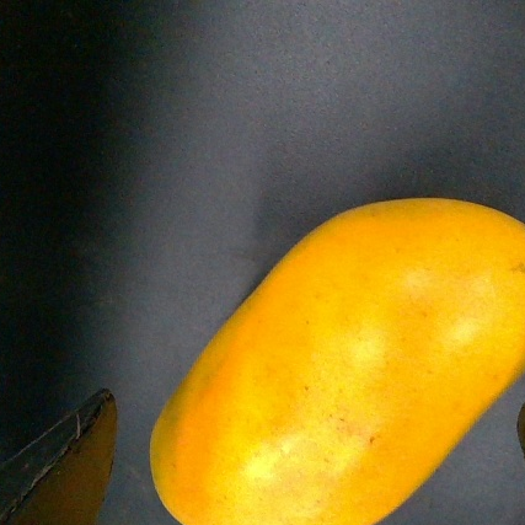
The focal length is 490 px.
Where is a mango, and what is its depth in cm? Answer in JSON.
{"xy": [365, 373], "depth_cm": 9.6}
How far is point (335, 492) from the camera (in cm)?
10.4
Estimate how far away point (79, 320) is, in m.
0.170
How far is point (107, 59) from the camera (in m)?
0.142
